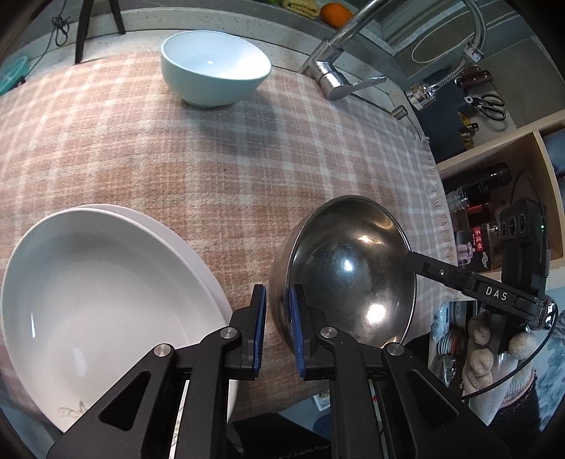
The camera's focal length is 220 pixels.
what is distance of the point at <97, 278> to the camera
10.4cm

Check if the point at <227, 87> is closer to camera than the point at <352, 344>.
No

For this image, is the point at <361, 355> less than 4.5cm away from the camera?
No

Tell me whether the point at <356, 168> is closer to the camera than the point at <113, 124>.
No

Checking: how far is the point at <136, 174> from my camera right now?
15.0cm

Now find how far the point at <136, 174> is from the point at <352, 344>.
19.1cm

